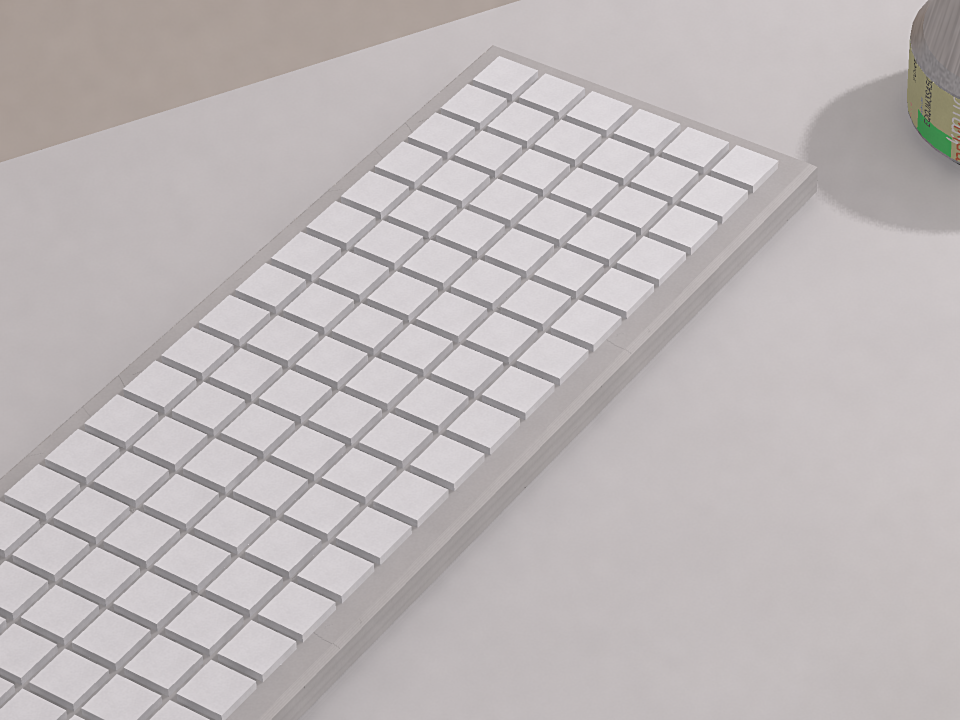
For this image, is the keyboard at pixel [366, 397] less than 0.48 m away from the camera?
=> No.
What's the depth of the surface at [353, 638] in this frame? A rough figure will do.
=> About 1.08 m.
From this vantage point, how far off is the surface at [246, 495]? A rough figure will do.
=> About 1.12 m.
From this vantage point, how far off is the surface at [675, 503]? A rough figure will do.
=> About 1.14 m.
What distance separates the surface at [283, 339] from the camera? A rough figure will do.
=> About 1.18 m.
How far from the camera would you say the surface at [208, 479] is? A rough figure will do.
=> About 1.13 m.
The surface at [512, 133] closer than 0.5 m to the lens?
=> No.
